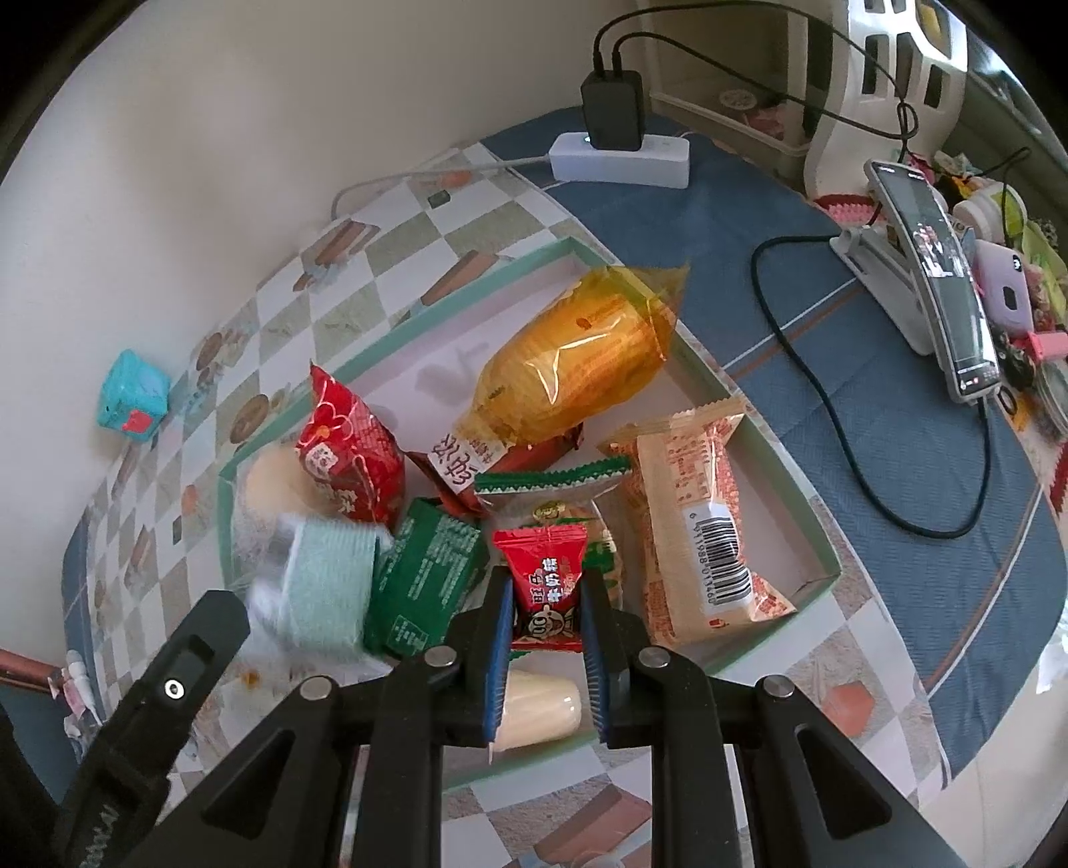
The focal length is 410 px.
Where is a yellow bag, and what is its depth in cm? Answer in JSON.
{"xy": [575, 368], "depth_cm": 14.0}
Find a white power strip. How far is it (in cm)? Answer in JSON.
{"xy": [621, 157], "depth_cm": 24.9}
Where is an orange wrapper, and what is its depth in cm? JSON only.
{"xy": [701, 528], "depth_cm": 13.5}
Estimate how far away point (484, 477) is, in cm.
17.7
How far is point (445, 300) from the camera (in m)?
0.22
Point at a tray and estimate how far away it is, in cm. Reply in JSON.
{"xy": [775, 461], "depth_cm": 15.3}
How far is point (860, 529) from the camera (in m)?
0.16
